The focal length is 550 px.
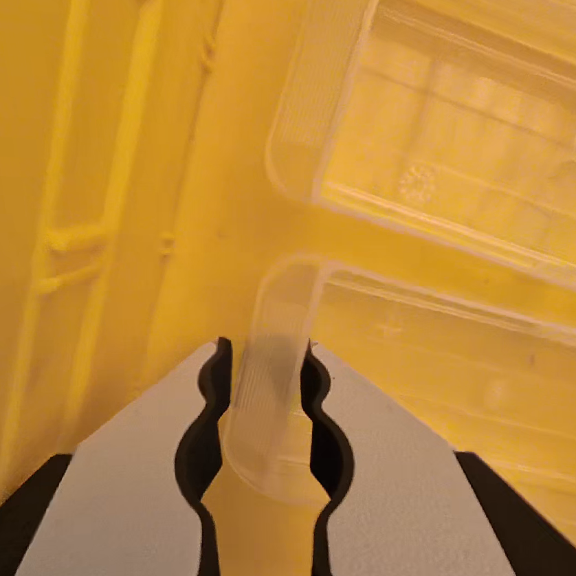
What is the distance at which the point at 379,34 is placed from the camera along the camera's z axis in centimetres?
15.0

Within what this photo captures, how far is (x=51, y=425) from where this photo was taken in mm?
99

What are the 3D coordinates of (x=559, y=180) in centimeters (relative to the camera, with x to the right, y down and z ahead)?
(7.1, -2.6, 15.6)

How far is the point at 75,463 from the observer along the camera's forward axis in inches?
3.45

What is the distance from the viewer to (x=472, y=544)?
0.073 meters

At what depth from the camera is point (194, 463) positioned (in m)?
0.095

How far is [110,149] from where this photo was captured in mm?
99

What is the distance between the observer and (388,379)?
161 mm

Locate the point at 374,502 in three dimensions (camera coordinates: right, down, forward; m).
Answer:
(0.013, 0.033, 0.080)

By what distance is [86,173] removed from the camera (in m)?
0.091

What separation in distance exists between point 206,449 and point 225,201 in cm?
7.5

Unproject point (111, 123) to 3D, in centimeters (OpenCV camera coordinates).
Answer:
(-3.0, -2.6, 9.8)

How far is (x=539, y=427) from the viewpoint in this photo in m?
0.164
